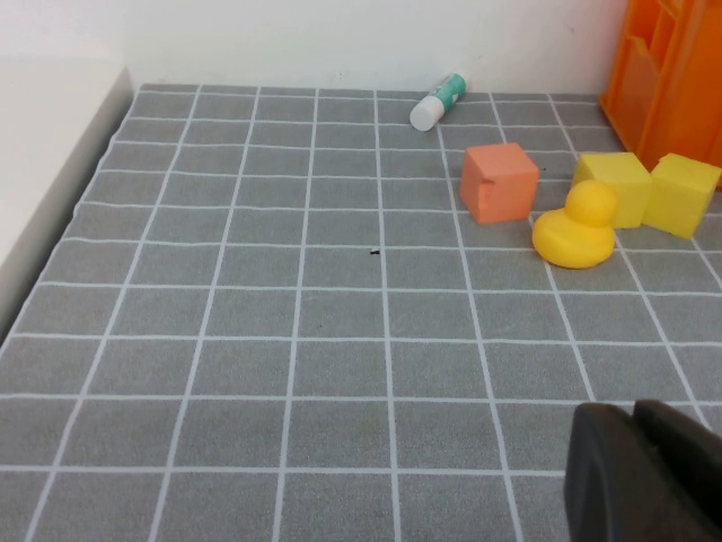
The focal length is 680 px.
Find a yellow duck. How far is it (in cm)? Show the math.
Position in the image: (572, 237)
Endpoints: (570, 268), (578, 183)
Size in pixels = sqrt((578 - 570)**2 + (268 - 183)**2) = 85 px
True size ~ 5.2 cm
Depth = focal length * true size / size in pixels = 680 * 5.2 / 85 = 41.6 cm
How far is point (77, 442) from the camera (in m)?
0.31
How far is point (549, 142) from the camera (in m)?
0.53
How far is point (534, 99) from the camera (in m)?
0.59
